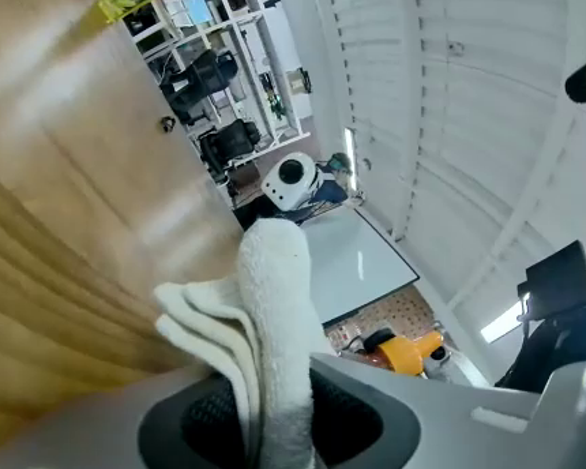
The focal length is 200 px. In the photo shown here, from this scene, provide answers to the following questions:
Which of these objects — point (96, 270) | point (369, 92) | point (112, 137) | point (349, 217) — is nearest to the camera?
point (96, 270)

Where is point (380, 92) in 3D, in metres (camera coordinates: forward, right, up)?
(2.589, 1.271, 2.051)

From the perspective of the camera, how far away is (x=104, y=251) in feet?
0.314

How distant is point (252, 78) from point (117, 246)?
3.442 meters

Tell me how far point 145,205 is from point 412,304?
140.44 inches

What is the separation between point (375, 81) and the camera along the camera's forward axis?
8.403ft

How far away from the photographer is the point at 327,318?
4.764ft

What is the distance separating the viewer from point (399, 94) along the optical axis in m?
2.295

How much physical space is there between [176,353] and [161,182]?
18.8cm

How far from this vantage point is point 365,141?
3.578m

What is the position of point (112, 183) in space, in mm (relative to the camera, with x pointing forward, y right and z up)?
(125, -137, 43)

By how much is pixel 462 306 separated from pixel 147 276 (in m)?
3.733

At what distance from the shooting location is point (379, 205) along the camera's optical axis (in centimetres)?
408.3

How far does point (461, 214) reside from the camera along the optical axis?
222.2 centimetres

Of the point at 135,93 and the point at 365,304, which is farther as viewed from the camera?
the point at 365,304

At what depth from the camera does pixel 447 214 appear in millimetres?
2452

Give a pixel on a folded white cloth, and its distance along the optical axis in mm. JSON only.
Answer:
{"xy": [270, 345], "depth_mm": 76}

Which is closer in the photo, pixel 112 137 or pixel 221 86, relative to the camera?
pixel 112 137
